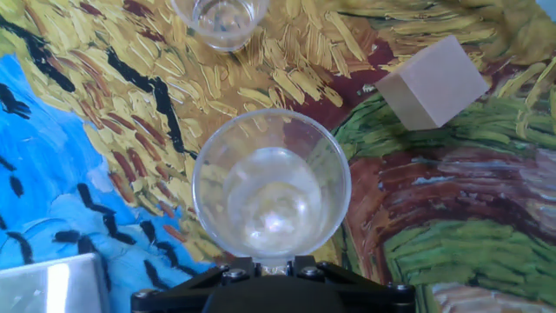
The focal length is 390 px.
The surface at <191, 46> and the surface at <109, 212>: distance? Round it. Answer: approximately 17 centimeters
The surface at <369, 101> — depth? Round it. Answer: approximately 39 centimeters
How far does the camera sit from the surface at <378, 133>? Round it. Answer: approximately 39 centimeters
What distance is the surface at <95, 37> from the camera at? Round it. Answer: approximately 36 centimeters
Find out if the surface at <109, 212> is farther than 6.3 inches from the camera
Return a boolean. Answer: true
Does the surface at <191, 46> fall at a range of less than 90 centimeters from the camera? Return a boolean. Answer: true
